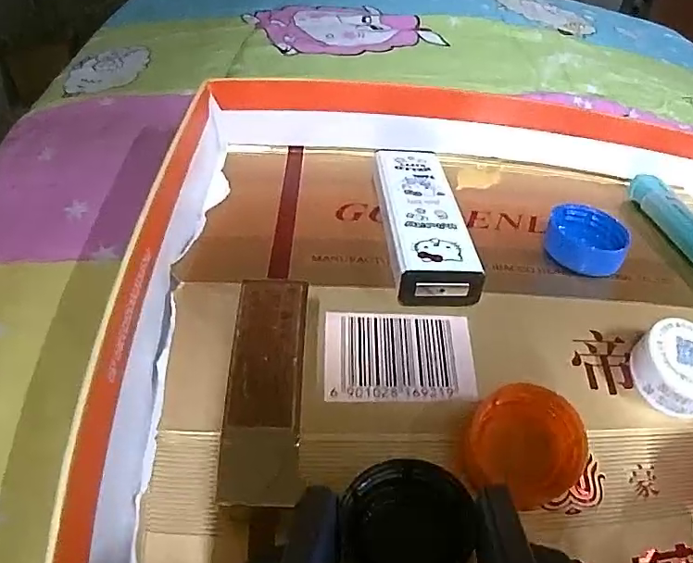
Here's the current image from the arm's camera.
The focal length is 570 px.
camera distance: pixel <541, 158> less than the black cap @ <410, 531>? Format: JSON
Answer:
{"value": false}
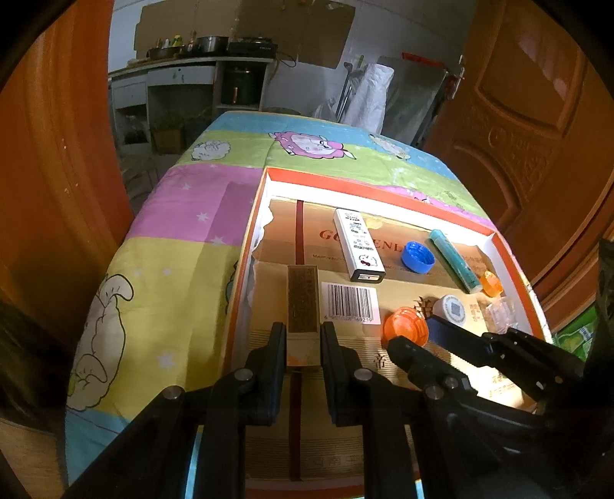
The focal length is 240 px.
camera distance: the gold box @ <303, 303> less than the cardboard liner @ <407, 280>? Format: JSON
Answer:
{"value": true}
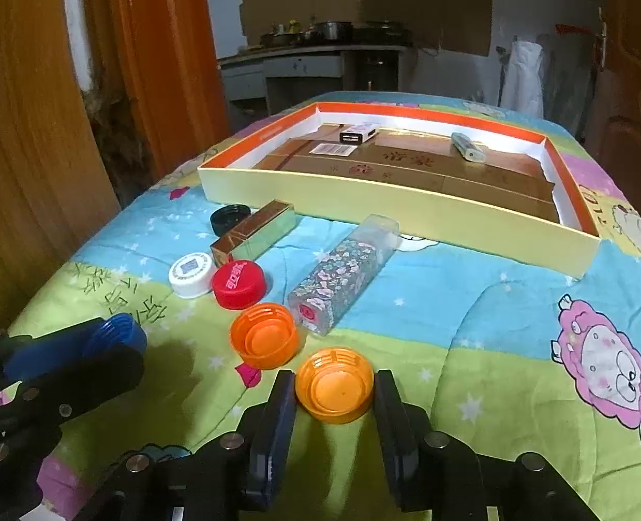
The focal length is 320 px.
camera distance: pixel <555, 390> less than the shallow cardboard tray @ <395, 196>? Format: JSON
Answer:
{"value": true}
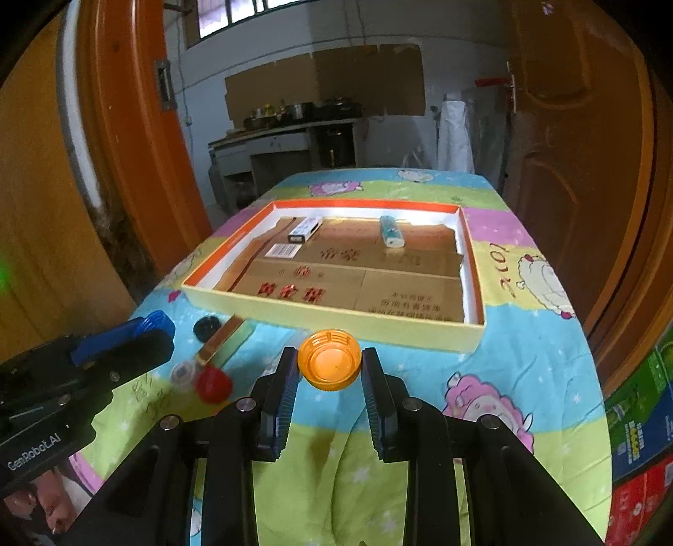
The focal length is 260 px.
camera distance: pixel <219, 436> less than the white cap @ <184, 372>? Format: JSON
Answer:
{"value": true}
